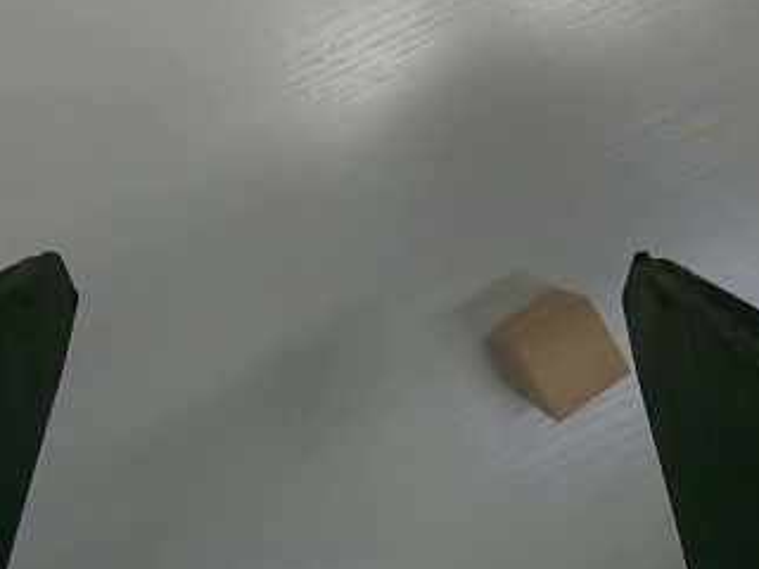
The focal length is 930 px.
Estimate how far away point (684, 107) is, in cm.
33.6
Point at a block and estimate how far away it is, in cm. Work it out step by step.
Pixel: (558, 352)
Edges: (529, 306), (590, 399)
Apparent size = √((590 - 529)² + (399 - 306)²) = 111 px
Actual size ≈ 3.6 cm
Distance = focal length × actual size / apparent size = 930 × 3.6 / 111 = 30.2 cm
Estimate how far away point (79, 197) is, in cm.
29.8
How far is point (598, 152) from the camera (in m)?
0.33
